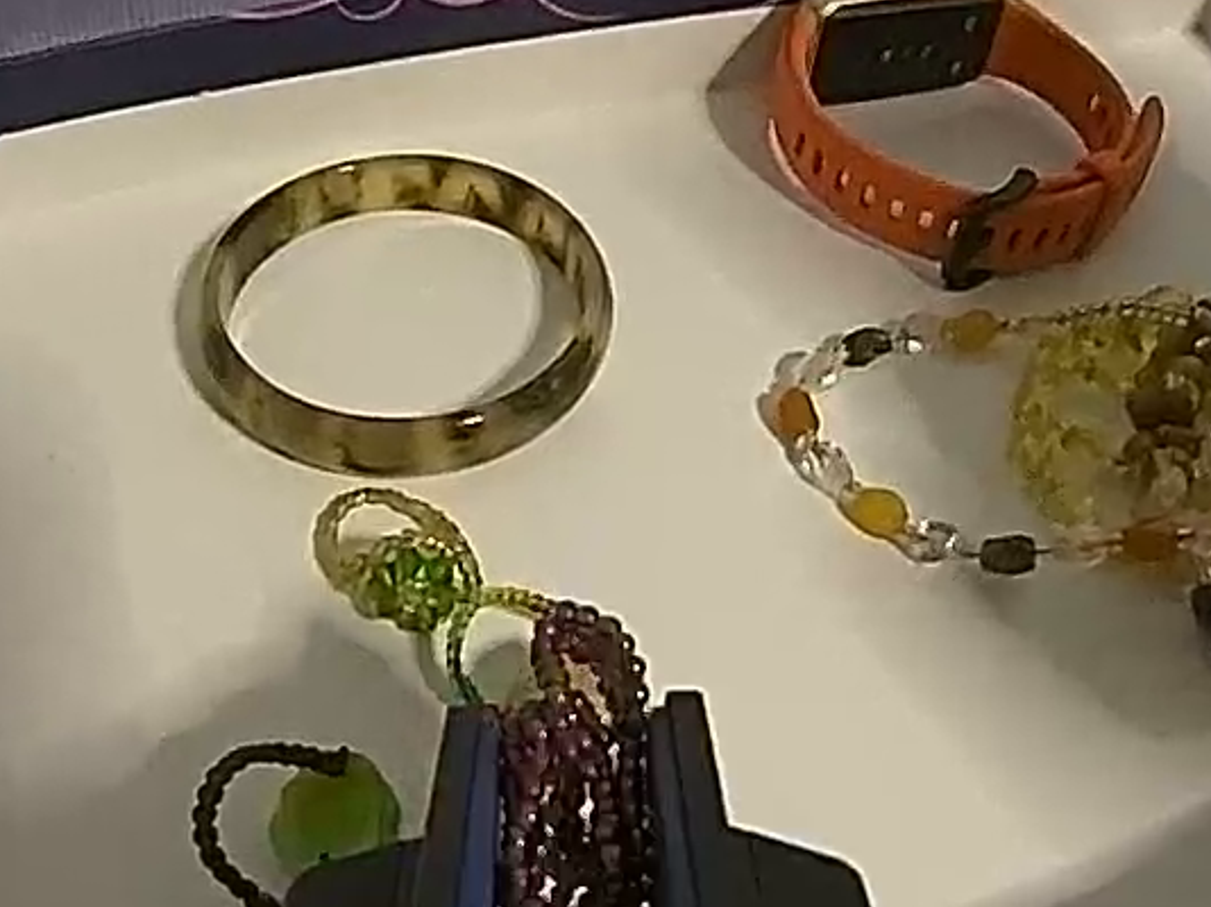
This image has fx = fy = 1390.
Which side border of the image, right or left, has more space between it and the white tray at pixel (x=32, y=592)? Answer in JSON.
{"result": "right"}
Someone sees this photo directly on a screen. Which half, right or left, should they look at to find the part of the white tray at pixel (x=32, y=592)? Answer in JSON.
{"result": "left"}
